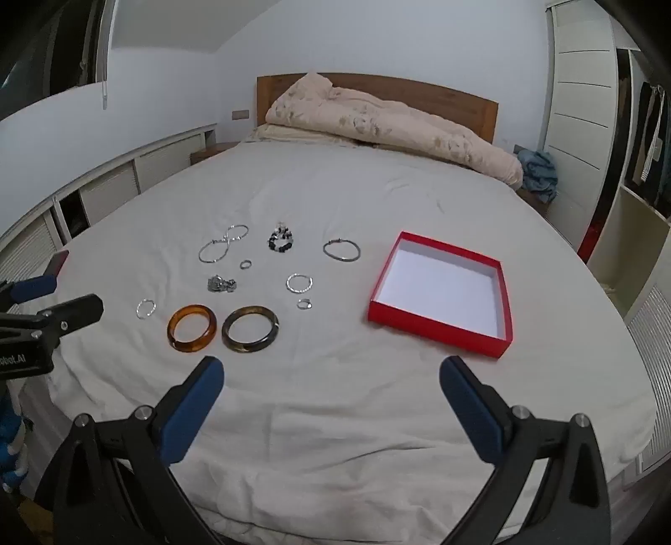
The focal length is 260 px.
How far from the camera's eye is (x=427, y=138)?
119.1 centimetres

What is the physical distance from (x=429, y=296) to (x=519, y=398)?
20.3cm

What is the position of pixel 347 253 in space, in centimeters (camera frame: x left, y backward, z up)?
(-2.7, -45.6, 5.3)

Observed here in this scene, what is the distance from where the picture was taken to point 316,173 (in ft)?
2.794

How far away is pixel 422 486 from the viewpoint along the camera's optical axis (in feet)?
0.550

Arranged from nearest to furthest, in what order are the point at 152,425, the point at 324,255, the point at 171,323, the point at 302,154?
the point at 152,425
the point at 171,323
the point at 324,255
the point at 302,154

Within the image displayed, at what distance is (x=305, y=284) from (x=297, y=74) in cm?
186.1

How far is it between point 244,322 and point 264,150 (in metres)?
1.194

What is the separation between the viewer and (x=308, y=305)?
0.348 meters

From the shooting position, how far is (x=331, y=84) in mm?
1415

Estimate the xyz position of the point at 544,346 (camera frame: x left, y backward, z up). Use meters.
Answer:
(-0.330, -0.292, -0.100)

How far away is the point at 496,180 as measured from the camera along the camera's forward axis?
3.758 feet

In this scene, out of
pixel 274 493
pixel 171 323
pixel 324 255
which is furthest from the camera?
pixel 324 255

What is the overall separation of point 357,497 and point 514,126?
2212 mm

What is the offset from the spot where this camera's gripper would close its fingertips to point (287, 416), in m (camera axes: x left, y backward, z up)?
(0.045, -0.098, -0.094)

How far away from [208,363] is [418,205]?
0.696 meters

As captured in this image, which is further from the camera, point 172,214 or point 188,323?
point 172,214

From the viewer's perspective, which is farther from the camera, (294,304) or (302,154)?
(302,154)

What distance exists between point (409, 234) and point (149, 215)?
682 mm

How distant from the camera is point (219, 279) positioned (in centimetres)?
38.1

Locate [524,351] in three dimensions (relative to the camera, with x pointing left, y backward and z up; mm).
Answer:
(-278, -288, -100)

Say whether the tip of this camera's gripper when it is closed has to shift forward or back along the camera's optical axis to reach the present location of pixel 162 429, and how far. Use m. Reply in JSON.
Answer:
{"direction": "back", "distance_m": 0.074}

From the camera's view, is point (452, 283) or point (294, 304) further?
point (452, 283)

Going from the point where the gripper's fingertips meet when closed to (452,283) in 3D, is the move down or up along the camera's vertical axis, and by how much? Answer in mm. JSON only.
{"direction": "up", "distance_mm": 36}

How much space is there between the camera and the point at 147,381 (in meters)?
0.232

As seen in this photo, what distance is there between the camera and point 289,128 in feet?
4.564

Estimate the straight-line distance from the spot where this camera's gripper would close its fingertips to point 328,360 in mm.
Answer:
162
